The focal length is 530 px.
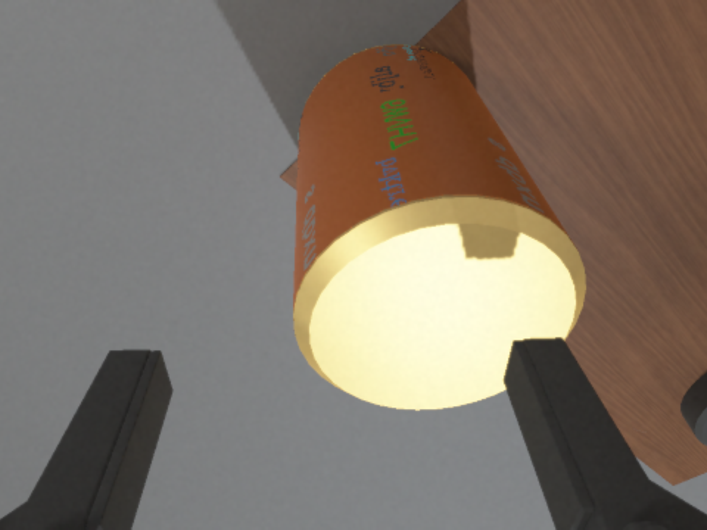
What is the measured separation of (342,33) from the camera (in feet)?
0.624

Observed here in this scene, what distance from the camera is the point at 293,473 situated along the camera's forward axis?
0.385m

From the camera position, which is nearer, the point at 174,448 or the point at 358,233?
the point at 358,233

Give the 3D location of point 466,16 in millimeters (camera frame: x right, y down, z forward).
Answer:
(40, -89, 189)

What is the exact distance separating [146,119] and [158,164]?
0.77 inches

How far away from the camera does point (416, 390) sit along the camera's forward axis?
14.7 cm

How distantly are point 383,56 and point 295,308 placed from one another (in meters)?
0.100

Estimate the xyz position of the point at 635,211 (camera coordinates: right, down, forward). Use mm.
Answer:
(133, -25, 250)

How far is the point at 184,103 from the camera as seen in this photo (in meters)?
0.203

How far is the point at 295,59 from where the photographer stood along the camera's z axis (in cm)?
19.5

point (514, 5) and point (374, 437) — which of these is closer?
point (514, 5)

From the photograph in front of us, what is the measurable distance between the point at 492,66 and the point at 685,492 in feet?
1.393

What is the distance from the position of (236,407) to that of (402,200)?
0.254 metres

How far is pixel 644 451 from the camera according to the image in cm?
39.4

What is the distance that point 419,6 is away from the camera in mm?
186

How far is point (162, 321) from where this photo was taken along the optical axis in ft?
0.909
